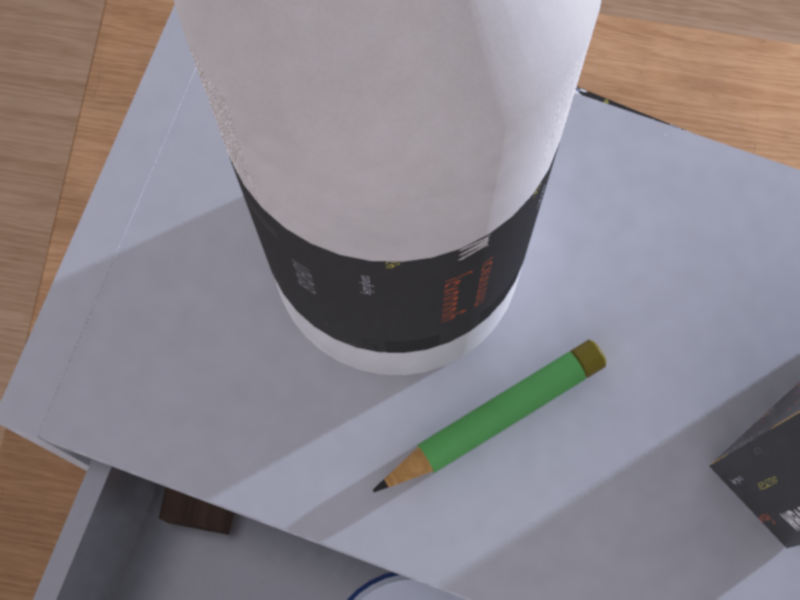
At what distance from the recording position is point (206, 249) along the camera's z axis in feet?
1.697

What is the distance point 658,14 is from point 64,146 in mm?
876

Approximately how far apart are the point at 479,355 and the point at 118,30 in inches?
28.87

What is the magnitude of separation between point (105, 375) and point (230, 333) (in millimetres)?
46

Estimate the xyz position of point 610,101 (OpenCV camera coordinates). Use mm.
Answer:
(163, -154, 1121)

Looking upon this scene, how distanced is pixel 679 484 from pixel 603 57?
70.2 centimetres

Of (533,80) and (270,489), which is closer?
(533,80)

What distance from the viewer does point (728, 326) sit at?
51.0 centimetres

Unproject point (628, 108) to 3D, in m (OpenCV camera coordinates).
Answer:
(0.177, -0.148, 1.119)

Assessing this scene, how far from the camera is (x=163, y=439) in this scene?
50.2 centimetres

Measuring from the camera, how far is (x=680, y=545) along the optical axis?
1.615 ft

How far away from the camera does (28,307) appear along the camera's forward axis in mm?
2003

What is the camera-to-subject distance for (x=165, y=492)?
0.606 m

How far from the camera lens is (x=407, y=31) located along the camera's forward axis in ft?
0.844

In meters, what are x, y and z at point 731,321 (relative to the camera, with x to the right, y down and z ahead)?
(0.117, 0.008, 0.510)

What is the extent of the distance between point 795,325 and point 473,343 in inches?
4.53

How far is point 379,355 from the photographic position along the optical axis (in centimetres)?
47.3

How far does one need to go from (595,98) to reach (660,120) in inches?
2.08

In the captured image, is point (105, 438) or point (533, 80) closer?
point (533, 80)

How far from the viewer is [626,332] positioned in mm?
509

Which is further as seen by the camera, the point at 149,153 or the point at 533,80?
the point at 149,153
